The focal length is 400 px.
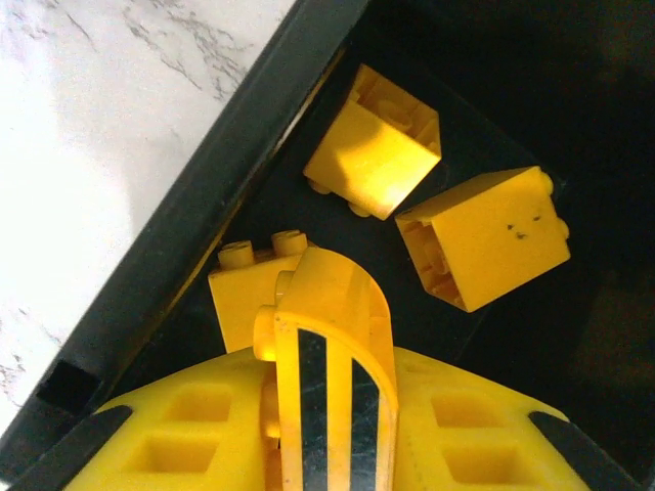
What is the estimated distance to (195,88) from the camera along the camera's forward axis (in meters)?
0.134

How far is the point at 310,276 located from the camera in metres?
0.074

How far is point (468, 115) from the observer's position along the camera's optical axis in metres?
0.146

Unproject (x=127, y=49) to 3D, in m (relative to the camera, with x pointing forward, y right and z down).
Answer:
(0.129, -0.065, -0.063)

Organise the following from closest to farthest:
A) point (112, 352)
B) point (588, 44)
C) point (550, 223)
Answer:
point (112, 352) < point (588, 44) < point (550, 223)

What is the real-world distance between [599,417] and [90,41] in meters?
0.182

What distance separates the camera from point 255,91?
6.1 cm

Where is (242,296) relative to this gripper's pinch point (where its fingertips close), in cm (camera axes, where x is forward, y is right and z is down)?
(1.5, -2.4, -1.5)

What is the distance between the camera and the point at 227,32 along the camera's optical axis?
0.440 feet

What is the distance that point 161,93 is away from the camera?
13.2 centimetres

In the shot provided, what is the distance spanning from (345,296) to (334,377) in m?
0.014

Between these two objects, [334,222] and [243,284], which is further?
[334,222]

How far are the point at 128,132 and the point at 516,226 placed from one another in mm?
129

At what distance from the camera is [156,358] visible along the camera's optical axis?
13.6 centimetres

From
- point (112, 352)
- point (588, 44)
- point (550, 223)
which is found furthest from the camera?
point (550, 223)

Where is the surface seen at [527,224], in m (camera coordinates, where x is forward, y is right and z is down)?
(0.125, 0.063, -0.006)

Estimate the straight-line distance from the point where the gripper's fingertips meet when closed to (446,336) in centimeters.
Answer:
7.5

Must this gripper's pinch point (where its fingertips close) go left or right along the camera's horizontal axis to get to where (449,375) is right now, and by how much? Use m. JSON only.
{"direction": "right", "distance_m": 0.023}

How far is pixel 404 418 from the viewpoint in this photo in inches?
2.48

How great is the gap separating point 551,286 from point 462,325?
0.115ft

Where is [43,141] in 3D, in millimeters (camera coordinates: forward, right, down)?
(127, -90, -33)

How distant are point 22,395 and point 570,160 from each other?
20.4 centimetres

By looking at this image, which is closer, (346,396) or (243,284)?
(346,396)

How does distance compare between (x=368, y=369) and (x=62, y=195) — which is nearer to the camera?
(x=368, y=369)

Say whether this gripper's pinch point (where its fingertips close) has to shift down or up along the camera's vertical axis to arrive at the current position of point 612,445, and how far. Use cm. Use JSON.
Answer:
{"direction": "down", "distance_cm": 1.8}

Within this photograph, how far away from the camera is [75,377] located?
6.0cm

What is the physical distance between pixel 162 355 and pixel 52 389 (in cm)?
7.9
